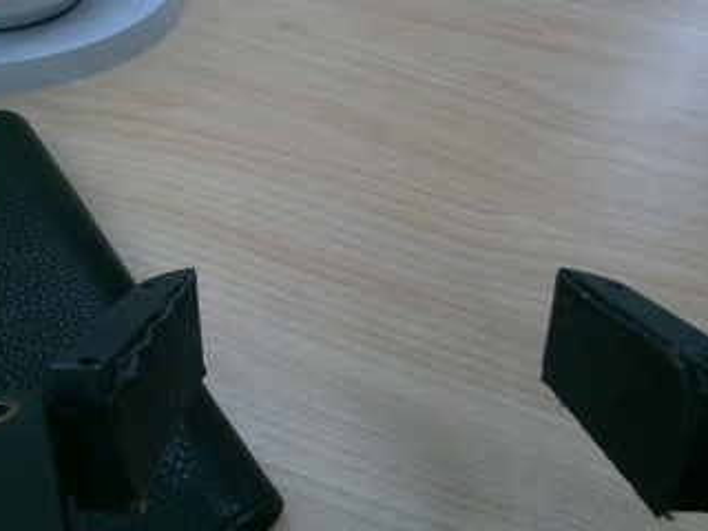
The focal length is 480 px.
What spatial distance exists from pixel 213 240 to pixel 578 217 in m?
0.141

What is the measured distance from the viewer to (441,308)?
0.163 m

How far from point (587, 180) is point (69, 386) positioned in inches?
8.04

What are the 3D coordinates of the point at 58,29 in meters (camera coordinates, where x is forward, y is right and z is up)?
(0.229, -0.146, 0.116)

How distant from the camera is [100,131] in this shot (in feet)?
0.676

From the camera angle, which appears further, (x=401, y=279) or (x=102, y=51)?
(x=102, y=51)

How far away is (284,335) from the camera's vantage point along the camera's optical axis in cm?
15.3

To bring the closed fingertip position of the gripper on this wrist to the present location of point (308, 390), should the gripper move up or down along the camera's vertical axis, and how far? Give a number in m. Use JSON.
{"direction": "down", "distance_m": 0.031}

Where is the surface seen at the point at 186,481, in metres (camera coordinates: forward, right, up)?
(0.111, -0.039, -0.051)

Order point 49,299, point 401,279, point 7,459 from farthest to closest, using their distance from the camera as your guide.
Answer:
1. point 401,279
2. point 49,299
3. point 7,459

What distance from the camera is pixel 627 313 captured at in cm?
7.7

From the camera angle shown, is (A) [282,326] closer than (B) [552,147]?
Yes

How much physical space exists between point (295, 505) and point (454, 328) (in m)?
0.073

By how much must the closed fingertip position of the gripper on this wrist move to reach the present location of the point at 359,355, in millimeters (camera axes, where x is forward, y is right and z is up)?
(38, -2, -22)

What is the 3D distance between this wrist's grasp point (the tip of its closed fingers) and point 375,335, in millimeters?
46

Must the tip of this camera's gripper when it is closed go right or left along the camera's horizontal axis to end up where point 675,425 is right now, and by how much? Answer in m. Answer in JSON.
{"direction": "right", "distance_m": 0.040}

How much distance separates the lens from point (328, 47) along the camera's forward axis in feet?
0.842

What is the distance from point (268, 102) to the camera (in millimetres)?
225

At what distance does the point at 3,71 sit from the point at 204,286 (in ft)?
0.506

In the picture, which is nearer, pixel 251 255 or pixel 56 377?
pixel 56 377

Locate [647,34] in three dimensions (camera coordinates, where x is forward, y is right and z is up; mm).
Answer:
(284, 170, 134)

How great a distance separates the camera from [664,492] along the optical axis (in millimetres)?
70

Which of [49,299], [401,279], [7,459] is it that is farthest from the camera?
[401,279]

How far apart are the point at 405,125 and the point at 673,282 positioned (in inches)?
4.84

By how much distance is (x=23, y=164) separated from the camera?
16.6 cm

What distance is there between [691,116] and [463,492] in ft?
0.711

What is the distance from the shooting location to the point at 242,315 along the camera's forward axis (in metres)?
0.157
